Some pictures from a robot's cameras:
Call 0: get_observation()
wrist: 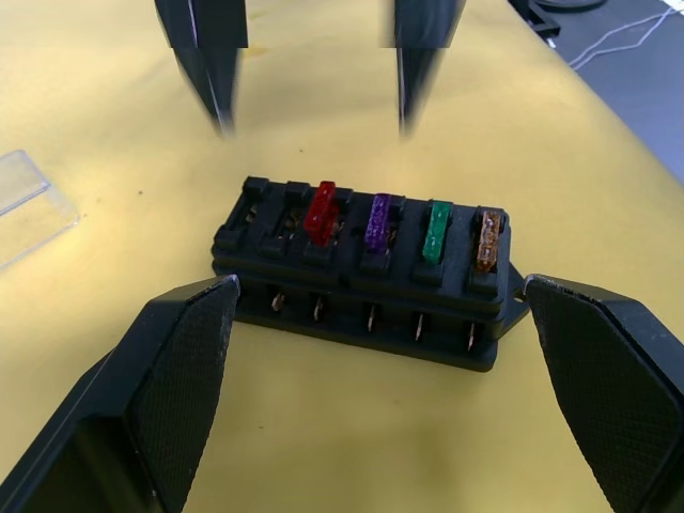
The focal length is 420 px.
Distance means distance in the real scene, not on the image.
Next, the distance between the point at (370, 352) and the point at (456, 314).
3.5 cm.
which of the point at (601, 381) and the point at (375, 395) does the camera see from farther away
The point at (375, 395).
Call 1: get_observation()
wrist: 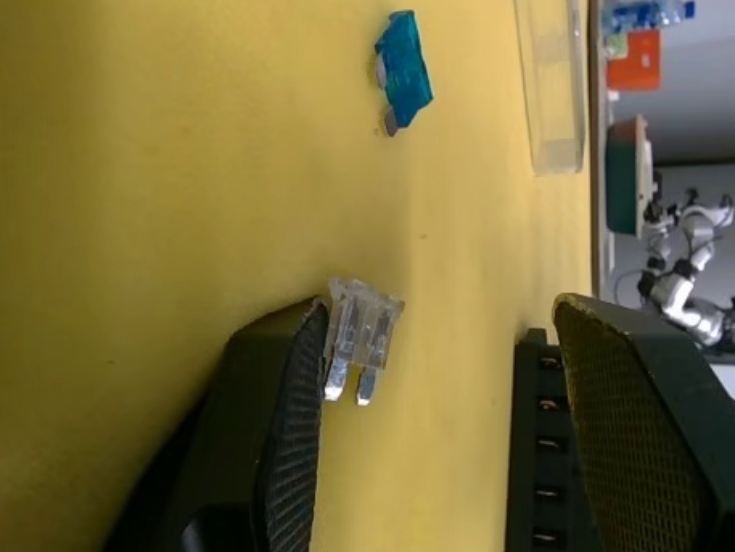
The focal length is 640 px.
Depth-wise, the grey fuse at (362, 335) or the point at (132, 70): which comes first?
The point at (132, 70).
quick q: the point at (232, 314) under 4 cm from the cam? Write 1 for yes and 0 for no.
0
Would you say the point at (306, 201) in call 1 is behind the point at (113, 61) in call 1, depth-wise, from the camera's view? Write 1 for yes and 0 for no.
1
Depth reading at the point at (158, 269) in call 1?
6.7 cm.
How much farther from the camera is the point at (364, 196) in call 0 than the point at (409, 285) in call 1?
2.1 cm.
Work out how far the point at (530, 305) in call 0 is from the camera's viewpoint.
9.9 cm.
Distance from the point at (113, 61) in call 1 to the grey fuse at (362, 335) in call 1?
5.8 cm.
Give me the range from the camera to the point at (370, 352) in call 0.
14.7 cm.
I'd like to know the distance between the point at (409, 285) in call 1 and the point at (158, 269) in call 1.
7.4 cm.
